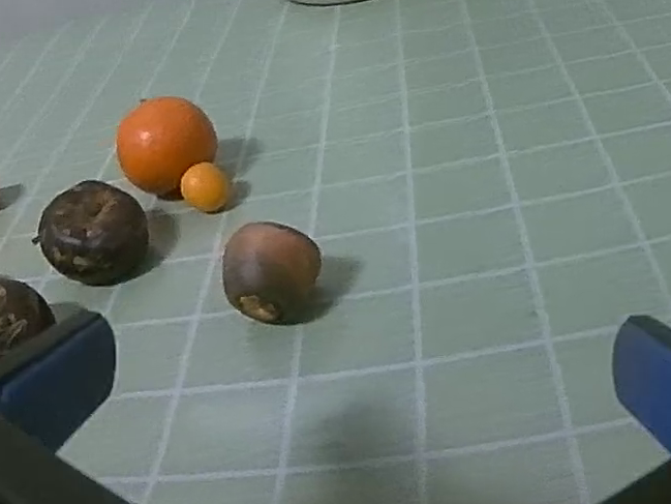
Which side edge of the image does the brownish fruit at (273,265) manage to be nearer to than the orange at (164,134), left or right? right
If you swept your gaze across the photo from one side edge to the other, which edge, left or right, should you start from to reach the orange at (164,134) as late as possible? right
Discarding the one that sits lower in the picture, which of the orange at (164,134) or the brownish fruit at (273,265) is kept? the orange
